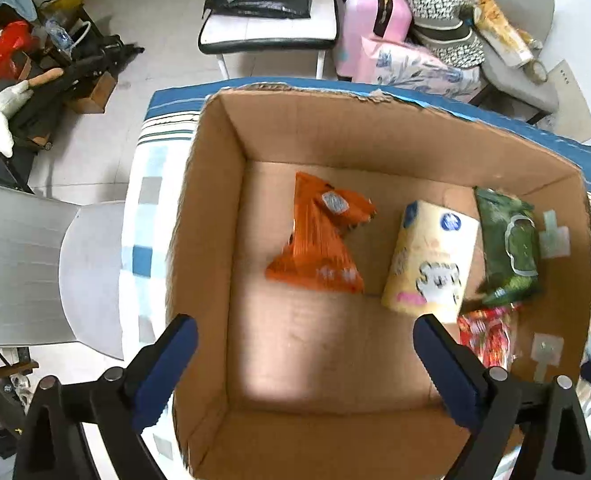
Operator: Which is nearest the camera out of the point at column 432, row 71 and the point at column 221, row 440? Tell me briefly.
Robot: Pretty sure it's the point at column 221, row 440.
Operator: How much is the distance from the point at column 234, row 120 to the point at column 352, row 54? Tell me briefly.
Robot: They're about 85.9 cm apart.
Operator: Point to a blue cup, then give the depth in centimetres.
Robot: The camera can't see the blue cup from here.
Operator: Locate a green packet with one point.
Robot: column 508, row 246
Operator: From the white bear located at column 429, row 267, how far is the point at column 392, row 232? Tell me briefly.
Robot: About 5.6 cm, straight-line.
